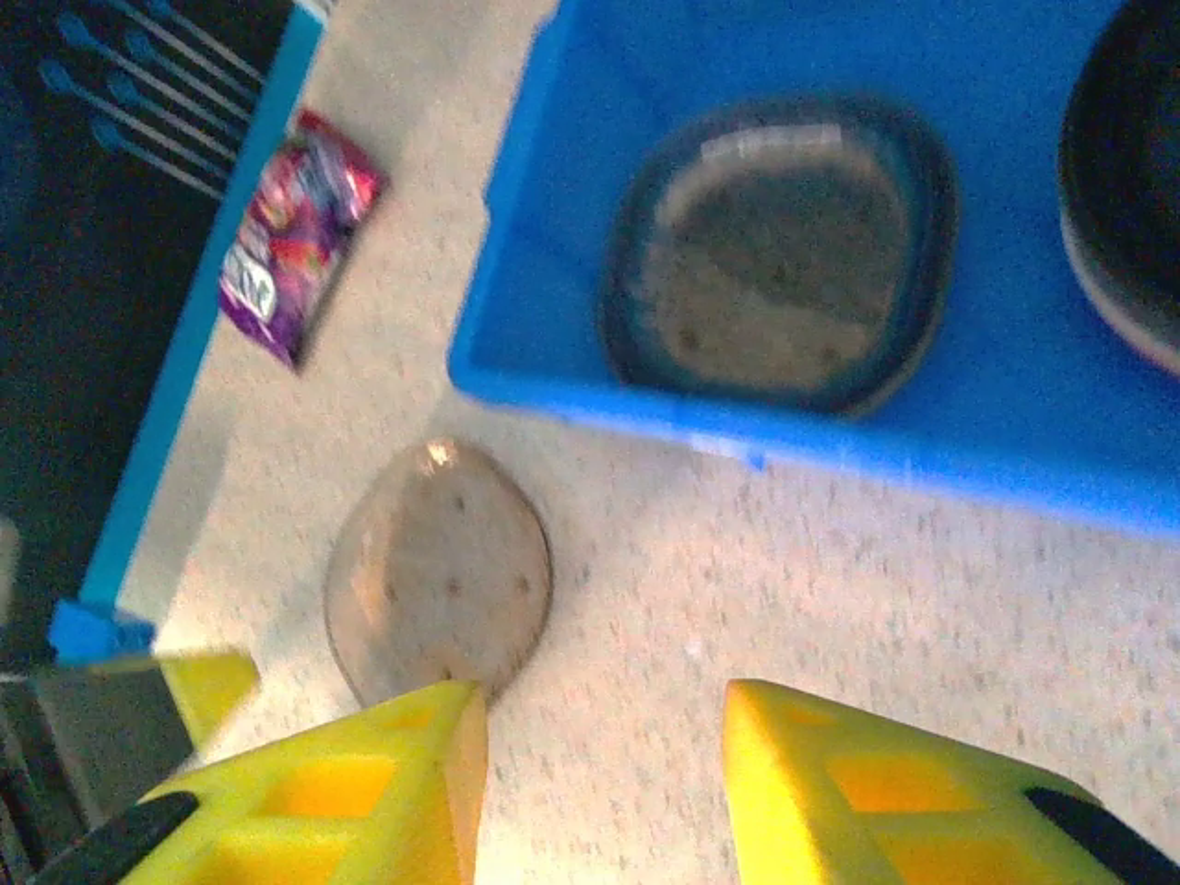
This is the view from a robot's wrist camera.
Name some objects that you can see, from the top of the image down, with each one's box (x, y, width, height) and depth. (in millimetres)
1. blue plastic bin: [450, 0, 730, 533], 261 mm
2. black bowl: [1058, 0, 122, 374], 227 mm
3. blue dish rack: [77, 0, 255, 610], 582 mm
4. black bowl: [601, 96, 356, 319], 309 mm
5. purple snack packet: [219, 111, 165, 256], 463 mm

